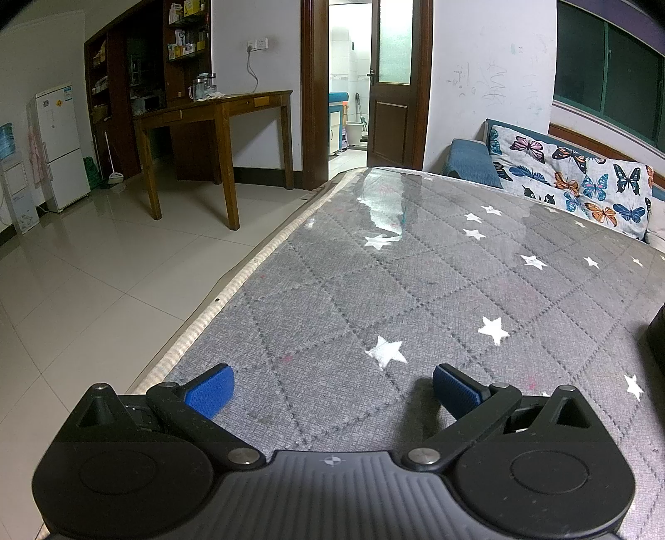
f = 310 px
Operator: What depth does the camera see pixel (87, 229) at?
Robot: approximately 188 centimeters
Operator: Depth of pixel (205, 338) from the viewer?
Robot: approximately 18 centimeters
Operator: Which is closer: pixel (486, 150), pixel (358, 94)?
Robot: pixel (486, 150)
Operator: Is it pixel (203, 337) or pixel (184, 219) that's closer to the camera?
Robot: pixel (203, 337)
